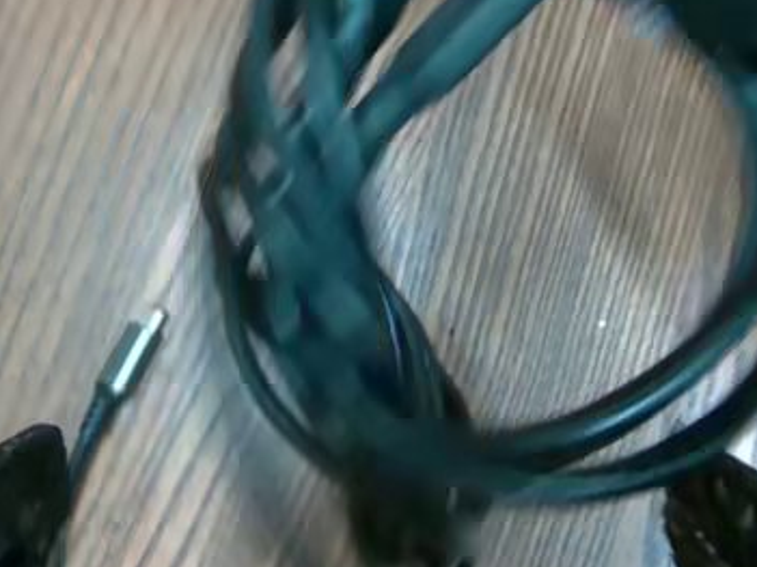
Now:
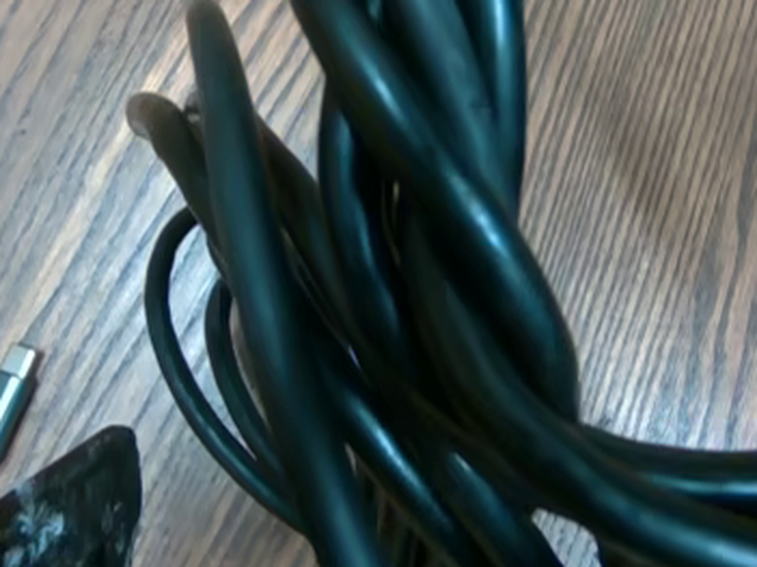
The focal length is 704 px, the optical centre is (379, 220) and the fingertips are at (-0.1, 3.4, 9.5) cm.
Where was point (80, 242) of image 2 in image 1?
[188, 234]
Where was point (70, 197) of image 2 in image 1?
[178, 199]
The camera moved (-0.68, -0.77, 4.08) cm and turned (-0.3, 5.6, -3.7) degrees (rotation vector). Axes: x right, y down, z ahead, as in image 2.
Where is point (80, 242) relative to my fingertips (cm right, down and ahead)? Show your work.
Match in image 1: (188, 234)
Lens distortion: small
Without the rotation = (188, 234) rotated by (0.3, -5.6, 3.7) degrees = (112, 216)
Disparity in x = 112 − 80 = 32 px
Pixels from centre = 112 − 379 = -267 px
Depth = (focal length × move right − pixels from centre × move ahead) ÷ disparity = (704 × (-0.68) − (-267) × 4.08) ÷ 32 = (-478.72 − (-1089.36)) ÷ 32 = 610.64 ÷ 32 = 19.1 cm
Right of the camera = (x − centre x) × depth ÷ focal length = (80 − 379) × 19.1 ÷ 704 = -8.1 cm
Down from the camera = (y − centre y) × depth ÷ focal length = (242 − 220) × 19.1 ÷ 704 = 0.6 cm
From the fingertips = (right, down, depth) − fingertips = (-8.1, 0.6, 19.1) − (-0.1, 3.4, 9.5) = (-8.0, -2.8, 9.6) cm
Between the fingers? no
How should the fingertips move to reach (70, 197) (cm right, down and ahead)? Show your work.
Match in image 1: (178, 199)
Lens distortion: small
Without the rotation = (178, 199) rotated by (0.3, -5.6, 3.7) degrees = (103, 179)
Disparity in x = 103 − 70 = 33 px
Pixels from centre = 103 − 379 = -276 px
Depth = (focal length × move right − pixels from centre × move ahead) ÷ disparity = (704 × (-0.68) − (-276) × 4.08) ÷ 33 = (-478.72 − (-1126.08)) ÷ 33 = 647.36 ÷ 33 = 19.6 cm
Right of the camera = (x − centre x) × depth ÷ focal length = (70 − 379) × 19.6 ÷ 704 = -8.6 cm
Down from the camera = (y − centre y) × depth ÷ focal length = (197 − 220) × 19.6 ÷ 704 = -0.6 cm
From the fingertips = (right, down, depth) − fingertips = (-8.6, -0.6, 19.6) − (-0.1, 3.4, 9.5) = (-8.5, -4.0, 10.1) cm
Between the fingers? no
